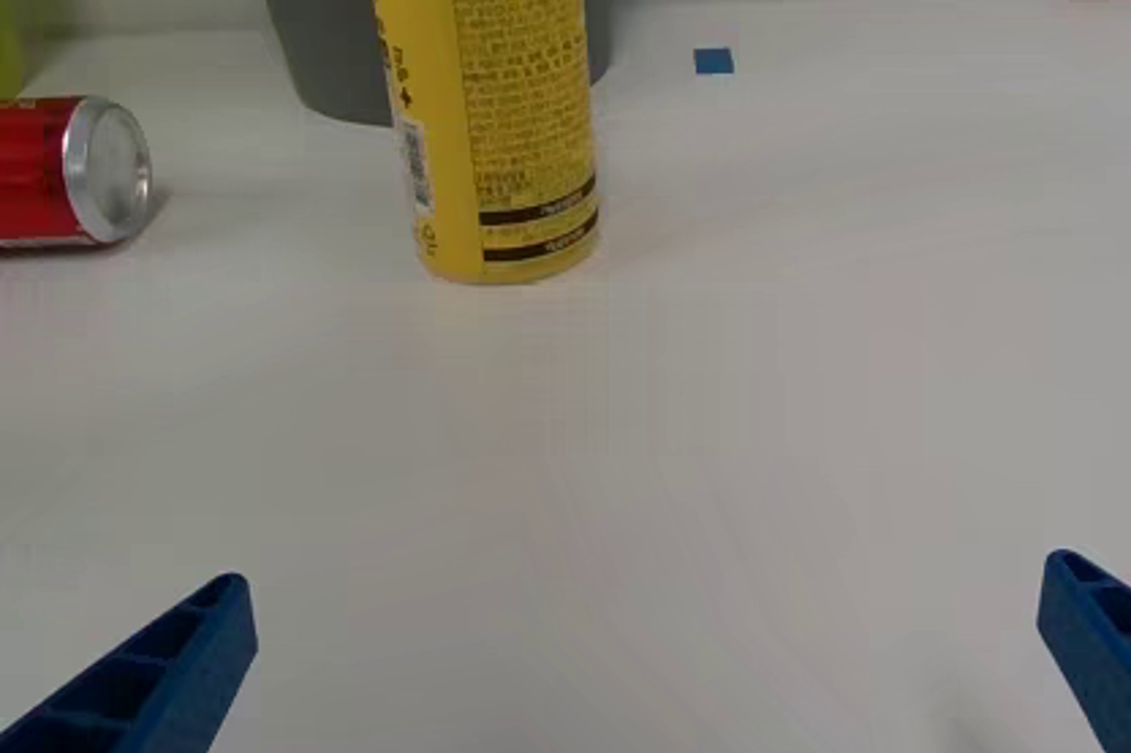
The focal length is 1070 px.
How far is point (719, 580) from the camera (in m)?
0.24
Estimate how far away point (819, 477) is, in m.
0.27
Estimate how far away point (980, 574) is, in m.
0.24
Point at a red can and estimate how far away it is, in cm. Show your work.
Pixel: (61, 169)
Endpoints: (76, 99), (76, 243)
Size in pixels = 243 - 99 = 144 px
Actual size ≈ 4.9 cm
Distance = focal length * actual size / size in pixels = 1070 * 4.9 / 144 = 36.4 cm
